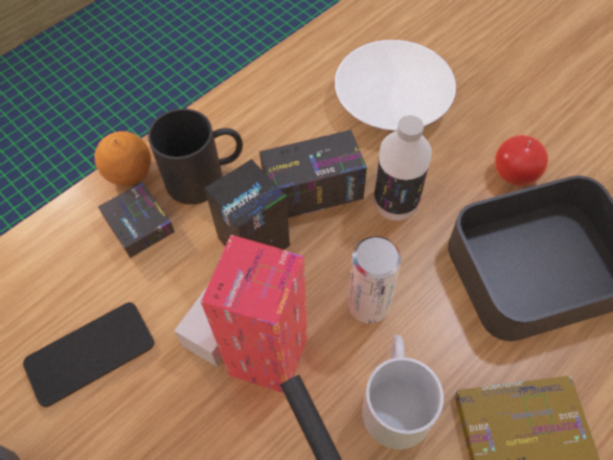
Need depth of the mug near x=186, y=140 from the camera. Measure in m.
The distance from the camera to the mug near x=186, y=140 is 0.893 meters.
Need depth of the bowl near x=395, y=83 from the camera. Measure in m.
The distance from the camera to the bowl near x=395, y=83 is 0.992 meters.
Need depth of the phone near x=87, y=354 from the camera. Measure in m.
The distance from the camera to the phone near x=87, y=354 is 0.774 meters.
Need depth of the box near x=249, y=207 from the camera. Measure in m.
The distance from the camera to the box near x=249, y=207 is 0.741 meters.
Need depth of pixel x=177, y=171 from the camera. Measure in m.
The distance from the camera to pixel x=177, y=171 is 0.821 meters.
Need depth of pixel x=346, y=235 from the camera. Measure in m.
The distance from the camera to pixel x=346, y=235 is 0.861 meters.
